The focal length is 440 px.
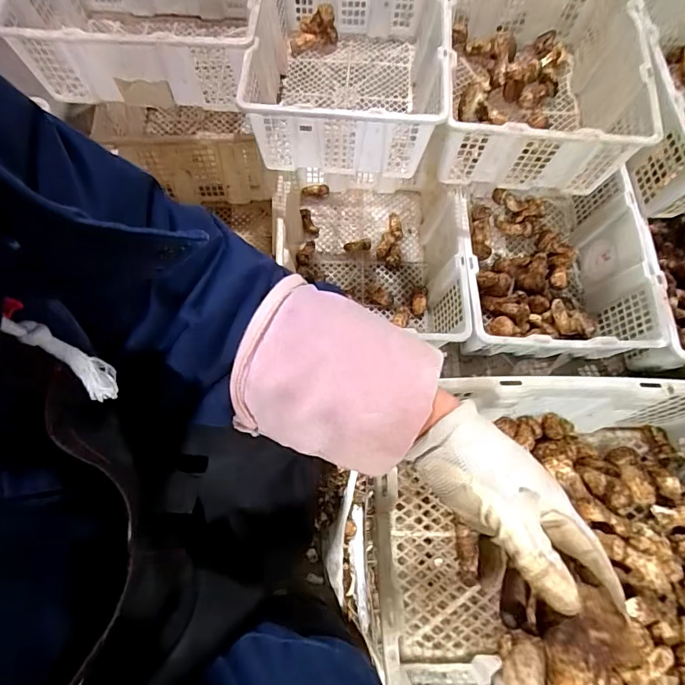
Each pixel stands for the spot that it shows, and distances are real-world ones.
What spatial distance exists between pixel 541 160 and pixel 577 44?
0.452 m

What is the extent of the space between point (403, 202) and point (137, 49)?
2.070ft

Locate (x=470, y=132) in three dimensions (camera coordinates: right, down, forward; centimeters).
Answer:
(21.4, -35.4, 74.5)

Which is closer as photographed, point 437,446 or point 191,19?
point 437,446

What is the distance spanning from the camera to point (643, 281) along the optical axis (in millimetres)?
867

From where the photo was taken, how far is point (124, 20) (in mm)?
1017

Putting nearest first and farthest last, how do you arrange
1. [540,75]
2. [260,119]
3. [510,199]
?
[260,119] → [540,75] → [510,199]

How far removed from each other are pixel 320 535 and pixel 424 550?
27.1 cm

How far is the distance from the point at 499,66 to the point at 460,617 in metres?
0.972

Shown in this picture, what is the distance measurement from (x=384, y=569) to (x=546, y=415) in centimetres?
31.6

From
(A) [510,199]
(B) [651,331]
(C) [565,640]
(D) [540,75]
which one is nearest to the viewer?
(C) [565,640]

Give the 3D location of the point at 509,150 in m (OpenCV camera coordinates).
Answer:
(0.290, -0.336, 0.779)

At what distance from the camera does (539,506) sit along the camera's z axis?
0.957 feet

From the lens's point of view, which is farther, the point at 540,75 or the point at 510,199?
the point at 510,199

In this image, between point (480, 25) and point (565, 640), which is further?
point (480, 25)

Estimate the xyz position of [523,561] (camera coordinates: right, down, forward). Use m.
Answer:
(0.112, 0.137, 0.280)

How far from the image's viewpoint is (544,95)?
95.8 cm

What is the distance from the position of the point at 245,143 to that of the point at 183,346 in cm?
73.2

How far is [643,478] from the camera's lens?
61.7cm

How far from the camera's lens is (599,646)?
26.6 cm

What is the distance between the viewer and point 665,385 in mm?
530

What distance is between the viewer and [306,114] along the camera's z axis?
0.722m

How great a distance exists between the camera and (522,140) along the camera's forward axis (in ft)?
2.465
